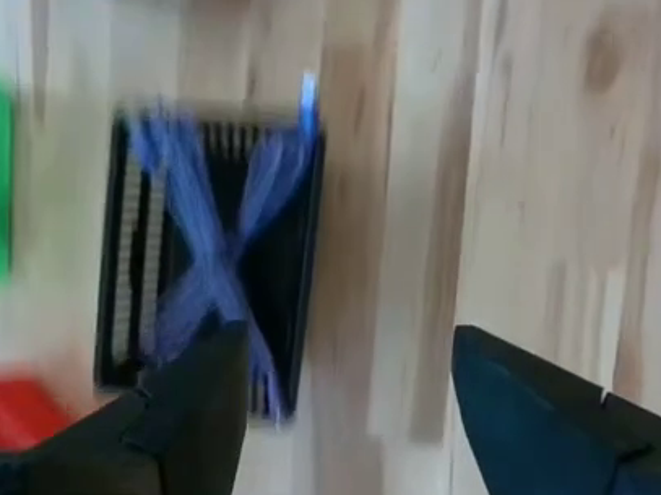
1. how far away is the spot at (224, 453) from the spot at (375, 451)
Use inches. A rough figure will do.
10
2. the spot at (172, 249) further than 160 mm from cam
yep
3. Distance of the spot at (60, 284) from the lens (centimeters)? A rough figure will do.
34
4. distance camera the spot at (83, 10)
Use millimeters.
332
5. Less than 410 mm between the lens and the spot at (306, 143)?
yep
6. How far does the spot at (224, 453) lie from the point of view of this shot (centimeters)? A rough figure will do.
8
